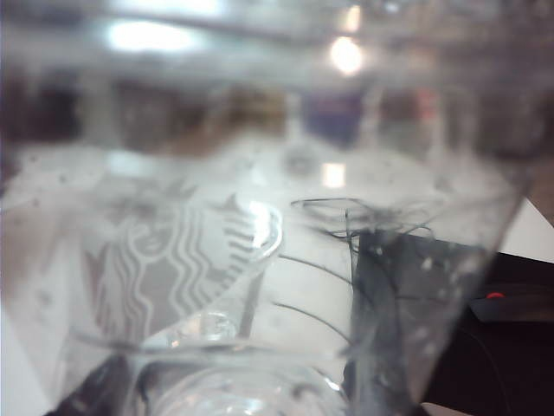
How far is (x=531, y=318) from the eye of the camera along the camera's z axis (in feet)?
1.191

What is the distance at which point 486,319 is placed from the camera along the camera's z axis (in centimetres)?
37.0

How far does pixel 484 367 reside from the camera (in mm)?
320

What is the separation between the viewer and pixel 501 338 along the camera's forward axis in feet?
1.165

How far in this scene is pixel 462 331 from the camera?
0.356 m

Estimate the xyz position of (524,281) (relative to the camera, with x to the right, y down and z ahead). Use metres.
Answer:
(0.251, 0.076, 0.414)

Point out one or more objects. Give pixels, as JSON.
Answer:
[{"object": "cup", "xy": [200, 259]}]

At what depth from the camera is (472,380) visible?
0.999ft

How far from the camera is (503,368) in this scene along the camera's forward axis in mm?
321

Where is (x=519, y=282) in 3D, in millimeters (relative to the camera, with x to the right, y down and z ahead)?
(244, 76, 409)

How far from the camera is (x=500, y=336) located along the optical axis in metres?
0.357

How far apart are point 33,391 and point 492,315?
1.239ft
